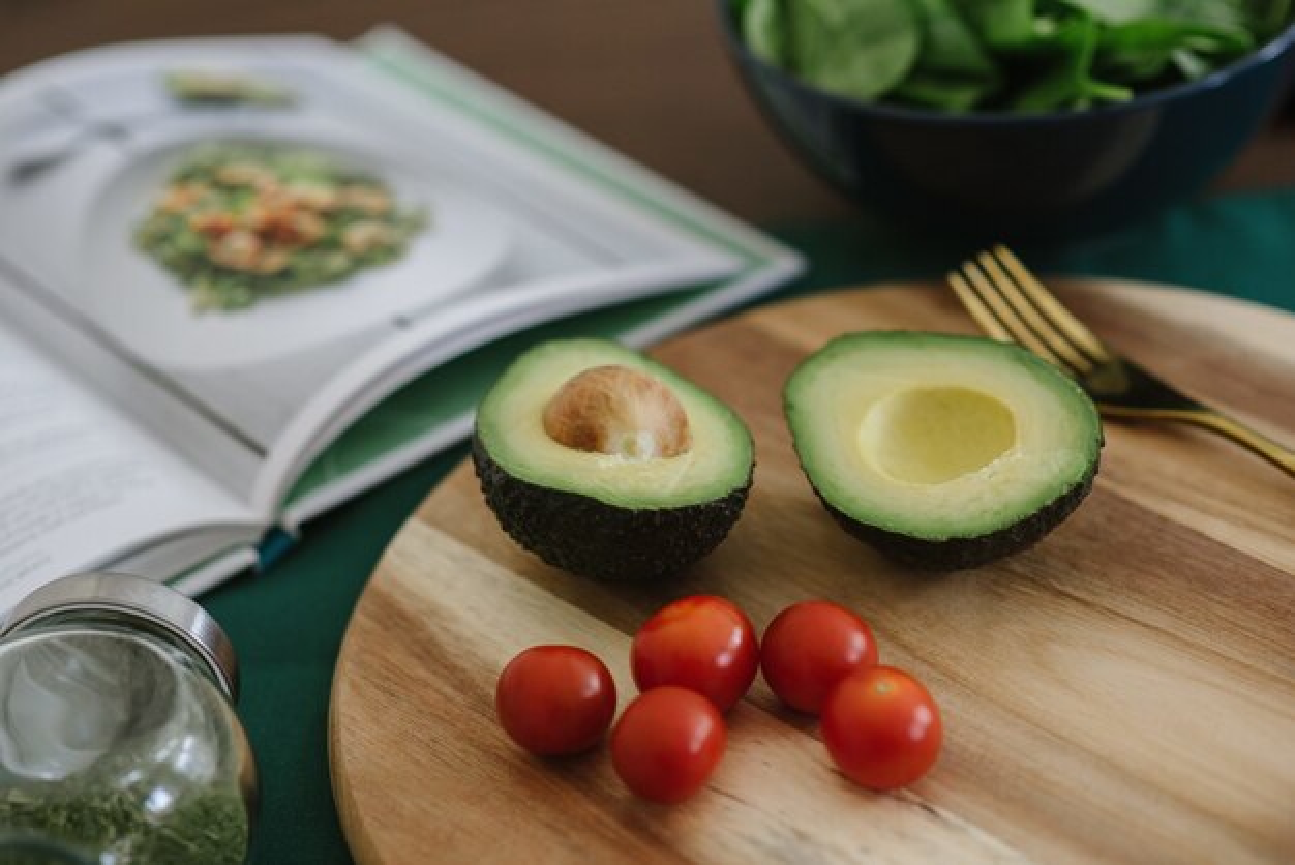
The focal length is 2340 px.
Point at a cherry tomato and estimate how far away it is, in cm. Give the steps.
Position in the image: (698, 650)
Endpoints: (634, 644), (758, 654)
Apparent size = √((758 − 634)² + (654 − 644)²) = 124 px
Actual size ≈ 3.0 cm
Depth = focal length × actual size / apparent size = 2340 × 3.0 / 124 = 56.6 cm
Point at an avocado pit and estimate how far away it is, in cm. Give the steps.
Position in the image: (617, 414)
Endpoints: (545, 406), (687, 427)
Apparent size = √((687 − 545)² + (427 − 406)²) = 144 px
Actual size ≈ 3.6 cm
Depth = focal length × actual size / apparent size = 2340 × 3.6 / 144 = 58.5 cm
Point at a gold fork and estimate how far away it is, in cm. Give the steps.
Position in the image: (1085, 352)
Endpoints: (952, 274), (1291, 472)
Apparent size = √((1291 − 952)² + (472 − 274)²) = 393 px
Actual size ≈ 11.4 cm
Depth = focal length × actual size / apparent size = 2340 × 11.4 / 393 = 67.9 cm
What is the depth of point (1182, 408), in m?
0.650
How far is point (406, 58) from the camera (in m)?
0.912
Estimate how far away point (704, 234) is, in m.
0.793
